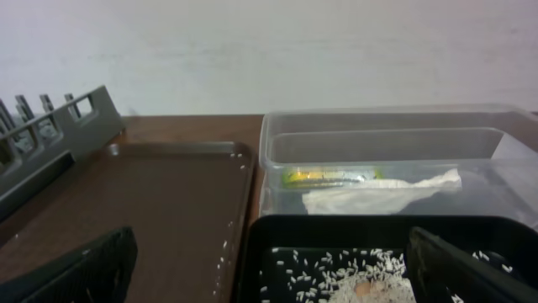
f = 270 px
### How distant is the dark brown serving tray seen at 169,189 from the gripper fingertips? Use cm.
about 33.3 cm

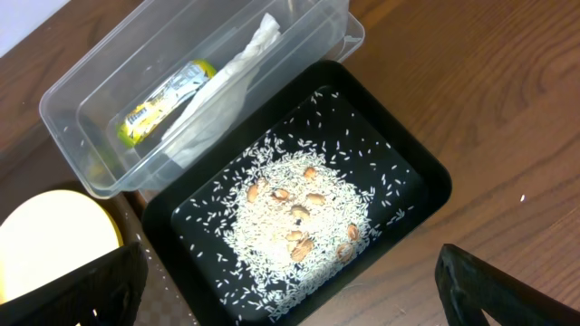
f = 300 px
### How distant is the white napkin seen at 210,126 from the gripper fingertips? Use cm.
about 23.7 cm

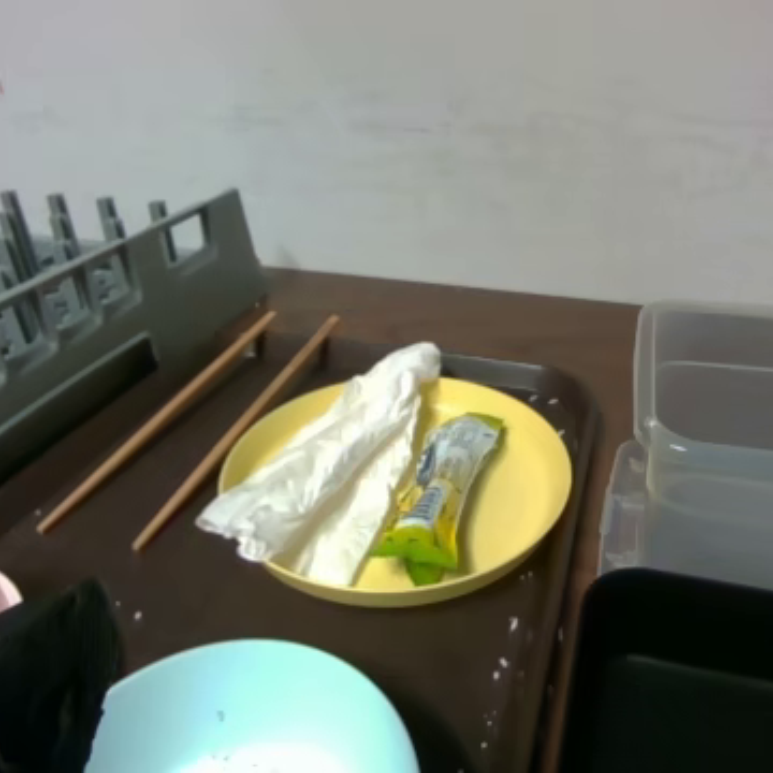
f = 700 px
### How distant is the plate seen at 514,505 from the gripper fingertips? Use cm.
about 27.0 cm

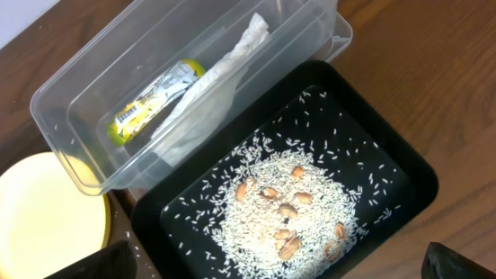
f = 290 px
### How distant is the black tray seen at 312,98 from the gripper fingertips? Use cm.
about 26.9 cm

